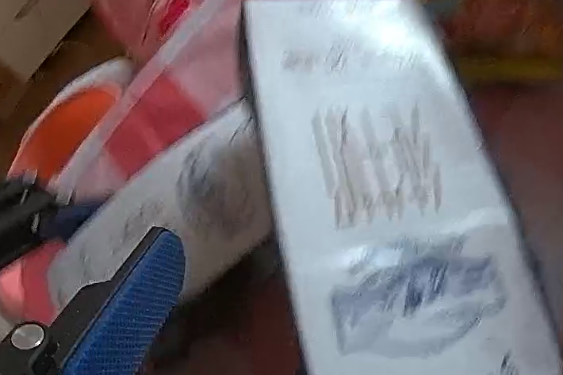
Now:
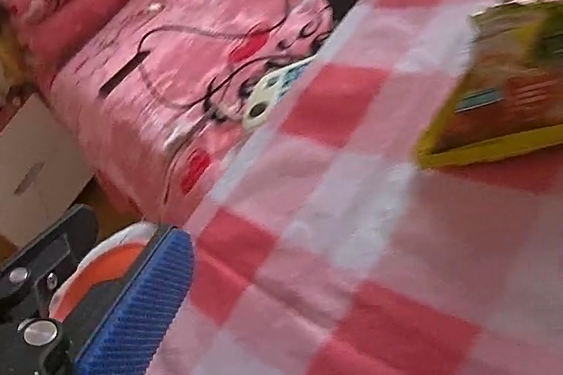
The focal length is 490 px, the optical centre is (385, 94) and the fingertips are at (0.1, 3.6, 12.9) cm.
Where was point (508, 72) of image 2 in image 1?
out of view
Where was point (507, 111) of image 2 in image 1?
[461, 29]
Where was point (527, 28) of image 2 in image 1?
out of view
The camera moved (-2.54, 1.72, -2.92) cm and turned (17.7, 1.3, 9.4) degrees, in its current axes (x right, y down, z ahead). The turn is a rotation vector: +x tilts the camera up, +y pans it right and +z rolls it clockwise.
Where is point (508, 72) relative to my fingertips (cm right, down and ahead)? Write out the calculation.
Same point in image 1: out of view, so can't triangulate
Depth ≈ 18.6 cm
Right of the camera = (x − centre x) × depth / focal length = (508 − 385) × 18.6 / 490 = 4.7 cm
Down from the camera = (y − centre y) × depth / focal length = (72 − 94) × 18.6 / 490 = -0.8 cm
Offset = (right, down, depth) − fingertips = (4.7, -0.8, 18.6) − (0.1, 3.6, 12.9) = (4.6, -4.4, 5.7) cm
Between the fingers? no
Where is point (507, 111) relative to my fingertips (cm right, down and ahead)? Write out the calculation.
Same point in image 1: (461, 29)
Lens distortion: small
Corrected for the turn = (461, 29) rotated by (-17.7, -1.3, -9.4) degrees = (451, 170)
Shift in y = 170 − 111 = 59 px
Pixels from centre = 170 − 94 = 76 px
Depth = (focal length × move down − pixels from centre × move ahead) / shift = (490 × 1.72 − 76 × (-2.92)) / 59 = (842.8 − (-221.92)) / 59 = 1064.72 / 59 = 18.0 cm
Right of the camera = (x − centre x) × depth / focal length = (507 − 385) × 18.0 / 490 = 4.5 cm
Down from the camera = (y − centre y) × depth / focal length = (111 − 94) × 18.0 / 490 = 0.6 cm
Offset = (right, down, depth) − fingertips = (4.5, 0.6, 18.0) − (0.1, 3.6, 12.9) = (4.4, -3.0, 5.1) cm
Between the fingers? no
